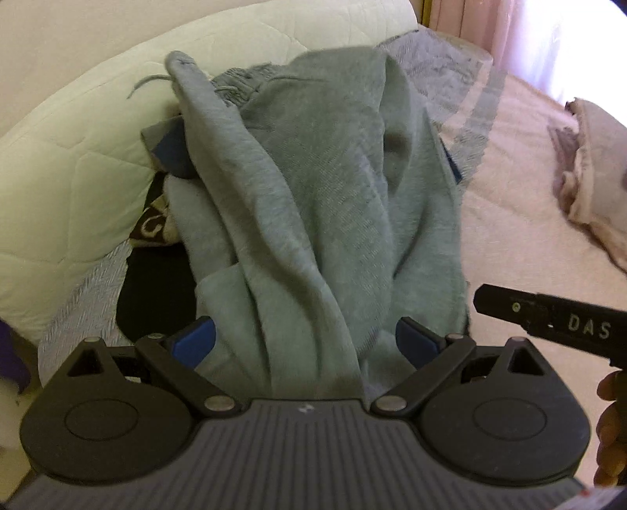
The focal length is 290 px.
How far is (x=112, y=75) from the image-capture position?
272mm

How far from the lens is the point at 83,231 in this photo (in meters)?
0.31

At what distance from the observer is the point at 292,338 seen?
16.1 cm

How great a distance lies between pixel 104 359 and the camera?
0.07 metres

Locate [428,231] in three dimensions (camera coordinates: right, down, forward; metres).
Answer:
(0.109, -0.030, 0.255)

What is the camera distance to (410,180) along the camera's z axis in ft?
0.88

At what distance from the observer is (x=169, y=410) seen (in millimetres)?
56

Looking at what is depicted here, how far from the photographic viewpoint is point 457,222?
26.3 centimetres

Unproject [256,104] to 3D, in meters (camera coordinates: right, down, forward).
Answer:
(-0.048, -0.137, 0.223)

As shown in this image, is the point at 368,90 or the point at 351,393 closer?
the point at 351,393

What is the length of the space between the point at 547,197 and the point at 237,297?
564mm

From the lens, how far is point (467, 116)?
0.53 metres

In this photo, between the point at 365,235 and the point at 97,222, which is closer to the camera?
the point at 365,235

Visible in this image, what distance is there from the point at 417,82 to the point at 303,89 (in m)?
0.56

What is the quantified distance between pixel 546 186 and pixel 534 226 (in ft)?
0.45

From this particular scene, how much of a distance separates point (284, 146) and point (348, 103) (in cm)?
5.9

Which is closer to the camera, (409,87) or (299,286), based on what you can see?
(299,286)

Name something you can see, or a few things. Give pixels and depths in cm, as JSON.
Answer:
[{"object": "quilted cream headboard cushion", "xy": [78, 156], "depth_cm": 26.7}, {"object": "soft grey-green fleece sweatpants", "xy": [313, 219], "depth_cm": 17.7}]
